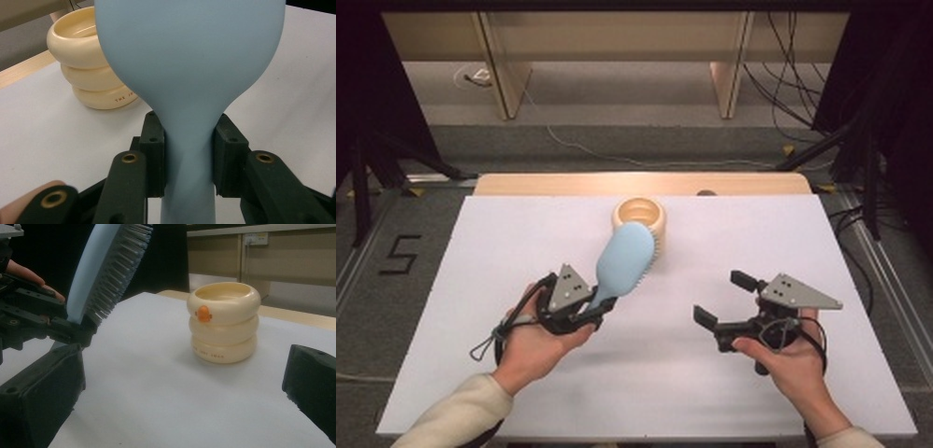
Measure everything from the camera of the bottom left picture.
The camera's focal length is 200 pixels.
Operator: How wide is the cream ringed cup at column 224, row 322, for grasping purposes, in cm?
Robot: Roughly 9.9 centimetres.
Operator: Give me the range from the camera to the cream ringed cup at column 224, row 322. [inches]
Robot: Depth: 10.6 inches.
